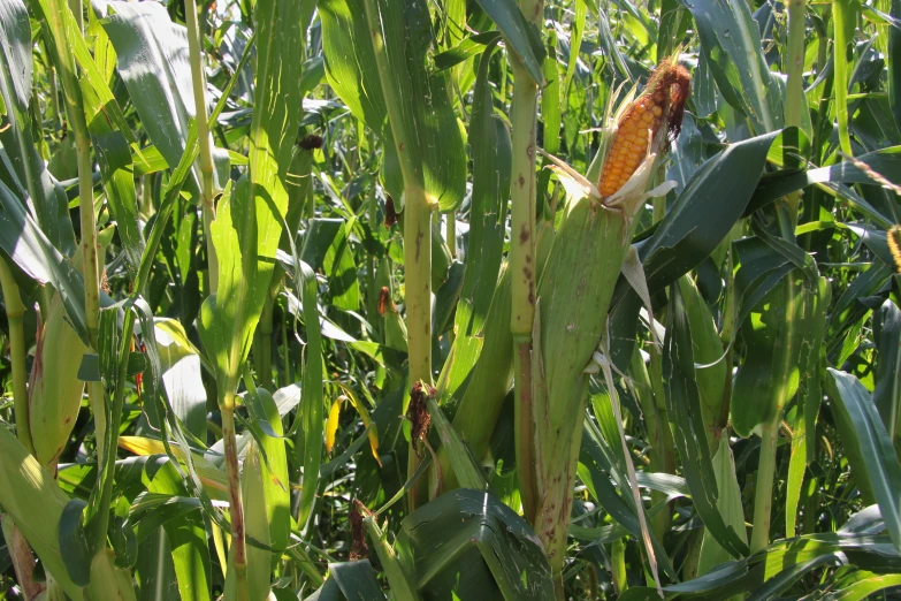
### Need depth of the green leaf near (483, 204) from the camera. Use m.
0.738

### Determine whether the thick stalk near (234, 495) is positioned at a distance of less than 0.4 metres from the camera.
no

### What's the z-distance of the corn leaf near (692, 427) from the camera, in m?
0.740

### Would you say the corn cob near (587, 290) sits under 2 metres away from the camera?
yes

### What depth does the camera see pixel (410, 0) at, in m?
0.691

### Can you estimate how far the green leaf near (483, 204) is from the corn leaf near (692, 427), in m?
0.196

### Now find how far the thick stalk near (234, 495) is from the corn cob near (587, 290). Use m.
0.244

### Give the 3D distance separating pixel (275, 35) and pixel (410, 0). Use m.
0.106

